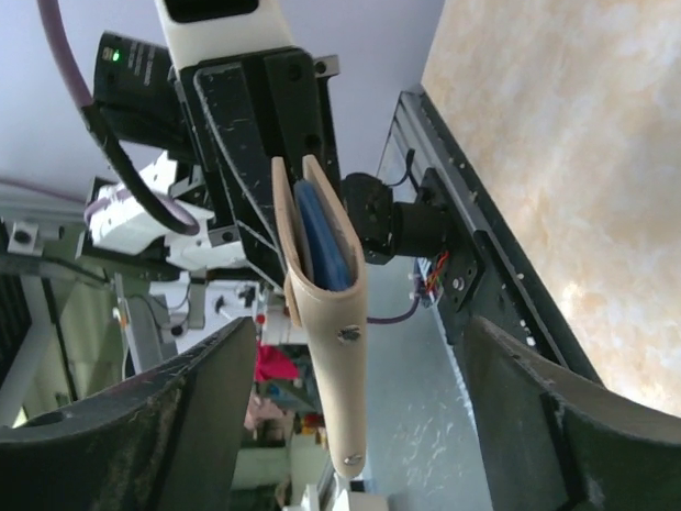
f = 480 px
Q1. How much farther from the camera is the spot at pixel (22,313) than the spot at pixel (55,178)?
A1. About 148.0 inches.

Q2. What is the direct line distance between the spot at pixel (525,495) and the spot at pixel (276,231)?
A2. About 5.8 inches.

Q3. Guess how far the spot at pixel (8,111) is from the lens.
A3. About 28.4 inches.

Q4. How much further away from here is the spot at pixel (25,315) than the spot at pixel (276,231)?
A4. About 173.6 inches.

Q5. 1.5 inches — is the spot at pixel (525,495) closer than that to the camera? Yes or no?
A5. No.

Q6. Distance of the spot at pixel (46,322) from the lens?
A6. About 185.2 inches.

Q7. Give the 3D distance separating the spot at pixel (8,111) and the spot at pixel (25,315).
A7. About 184.1 inches.

